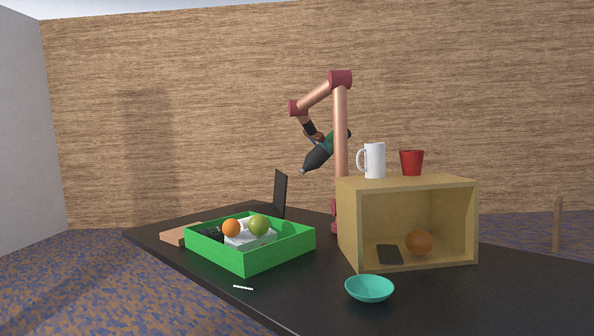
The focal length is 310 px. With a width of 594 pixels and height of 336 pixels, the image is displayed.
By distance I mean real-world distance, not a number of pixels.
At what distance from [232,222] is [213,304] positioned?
45.41 inches

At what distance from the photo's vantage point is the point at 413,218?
1.136 m

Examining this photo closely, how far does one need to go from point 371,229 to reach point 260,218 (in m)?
0.401

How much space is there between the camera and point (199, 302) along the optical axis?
2.008m

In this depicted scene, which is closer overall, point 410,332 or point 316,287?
point 410,332

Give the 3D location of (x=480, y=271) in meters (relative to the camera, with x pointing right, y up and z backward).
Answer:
(0.512, -0.288, -0.864)

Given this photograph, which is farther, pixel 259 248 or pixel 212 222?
pixel 212 222

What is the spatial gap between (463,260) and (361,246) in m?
0.314

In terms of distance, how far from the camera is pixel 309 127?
1.392 m

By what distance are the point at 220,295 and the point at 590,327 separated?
817mm

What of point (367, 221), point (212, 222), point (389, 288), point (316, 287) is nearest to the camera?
point (389, 288)

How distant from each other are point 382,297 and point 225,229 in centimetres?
58.1

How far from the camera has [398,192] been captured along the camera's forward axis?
1119 millimetres

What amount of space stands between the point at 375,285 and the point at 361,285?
37mm

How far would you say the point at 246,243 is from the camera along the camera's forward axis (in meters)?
1.081

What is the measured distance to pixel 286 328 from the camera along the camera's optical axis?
2.161 feet

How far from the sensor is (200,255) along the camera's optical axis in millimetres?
1090

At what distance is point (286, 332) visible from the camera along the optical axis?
2.156 feet

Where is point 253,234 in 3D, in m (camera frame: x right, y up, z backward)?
(-0.155, -0.240, -1.115)

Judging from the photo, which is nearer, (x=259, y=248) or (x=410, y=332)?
(x=410, y=332)

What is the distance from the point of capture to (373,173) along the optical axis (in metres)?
1.015

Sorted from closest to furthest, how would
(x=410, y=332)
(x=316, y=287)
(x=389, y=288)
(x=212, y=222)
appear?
(x=410, y=332) → (x=389, y=288) → (x=316, y=287) → (x=212, y=222)

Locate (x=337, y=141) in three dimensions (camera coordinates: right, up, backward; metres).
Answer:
(0.153, 0.103, -1.182)
